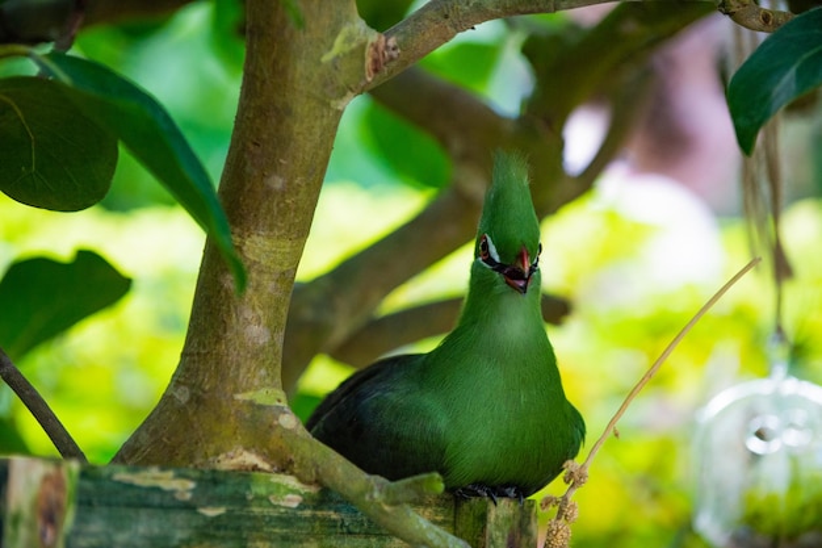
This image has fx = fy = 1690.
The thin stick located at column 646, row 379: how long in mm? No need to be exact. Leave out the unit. 188
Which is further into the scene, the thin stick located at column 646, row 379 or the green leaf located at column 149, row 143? thin stick
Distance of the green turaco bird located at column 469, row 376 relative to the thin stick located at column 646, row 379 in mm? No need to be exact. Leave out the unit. 109
